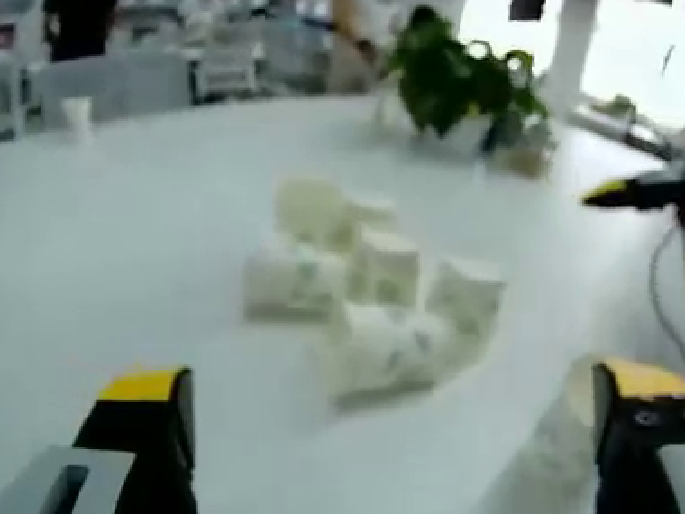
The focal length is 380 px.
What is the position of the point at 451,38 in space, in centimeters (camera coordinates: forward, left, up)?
(69.8, -22.6, 46.1)

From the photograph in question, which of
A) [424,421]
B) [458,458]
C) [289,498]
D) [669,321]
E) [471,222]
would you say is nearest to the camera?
[289,498]

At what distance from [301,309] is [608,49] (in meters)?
5.321

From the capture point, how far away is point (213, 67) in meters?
2.466

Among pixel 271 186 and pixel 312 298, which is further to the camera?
pixel 271 186

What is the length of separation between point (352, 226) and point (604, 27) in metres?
5.336

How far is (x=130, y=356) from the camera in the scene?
0.910 ft

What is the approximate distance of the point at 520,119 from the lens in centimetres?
78.2

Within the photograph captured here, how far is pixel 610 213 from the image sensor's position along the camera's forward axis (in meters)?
0.666

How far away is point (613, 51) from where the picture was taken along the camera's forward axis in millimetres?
3448

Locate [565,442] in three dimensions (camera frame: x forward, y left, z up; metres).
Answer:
(0.188, -0.131, -0.120)

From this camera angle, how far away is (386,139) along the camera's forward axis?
890 mm

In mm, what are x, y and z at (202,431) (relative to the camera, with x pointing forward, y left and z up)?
(236, 99, -123)

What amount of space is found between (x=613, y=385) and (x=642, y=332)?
1.293 feet

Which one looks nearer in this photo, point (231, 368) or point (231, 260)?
point (231, 368)

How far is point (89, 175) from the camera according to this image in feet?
1.778

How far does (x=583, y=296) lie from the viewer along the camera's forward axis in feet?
1.349

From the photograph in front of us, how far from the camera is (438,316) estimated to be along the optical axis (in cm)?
29.5

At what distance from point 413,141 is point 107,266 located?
0.759m

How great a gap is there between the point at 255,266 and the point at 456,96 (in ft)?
1.992

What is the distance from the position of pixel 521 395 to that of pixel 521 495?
97 mm

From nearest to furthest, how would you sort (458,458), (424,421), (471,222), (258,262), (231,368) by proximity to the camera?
(458,458) < (424,421) < (231,368) < (258,262) < (471,222)

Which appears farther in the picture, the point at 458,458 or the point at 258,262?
the point at 258,262
